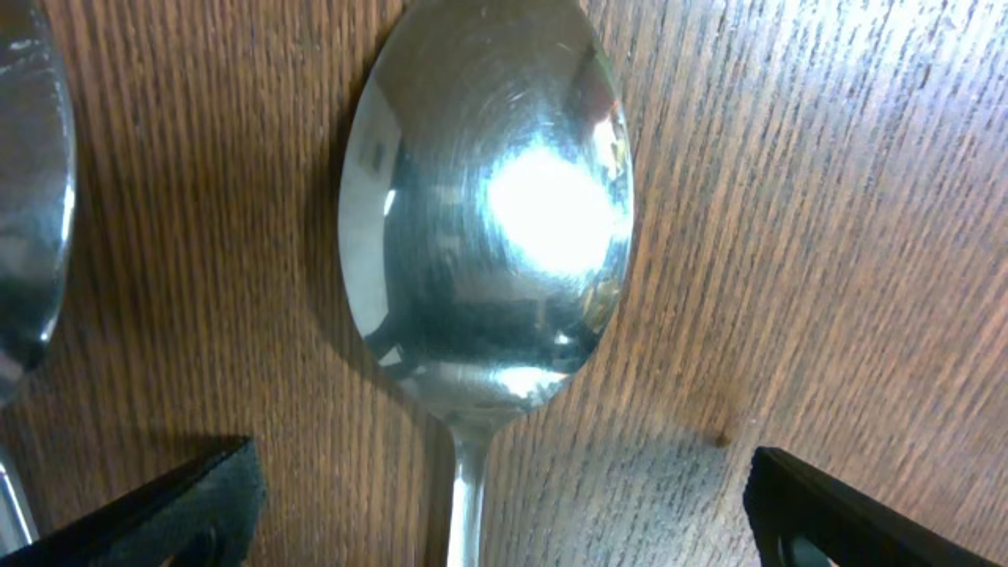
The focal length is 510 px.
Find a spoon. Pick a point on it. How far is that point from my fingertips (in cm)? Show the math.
Where the fingertips would meet: pixel (498, 469), depth ≈ 9.5 cm
Spoon: pixel (489, 237), depth ≈ 7.3 cm
Forward = object depth - fingertip depth = 7.3 - 9.5 = -2.2 cm
Right of the fingertips ≈ -0.1 cm
Down from the fingertips ≈ -4.1 cm
Distance = √(forward² + right² + down²) = √((-2.2)² + (-0.1)² + (-4.1)²) = 4.7 cm
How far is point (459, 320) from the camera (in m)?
0.075
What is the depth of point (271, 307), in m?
0.086
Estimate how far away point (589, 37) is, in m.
0.073
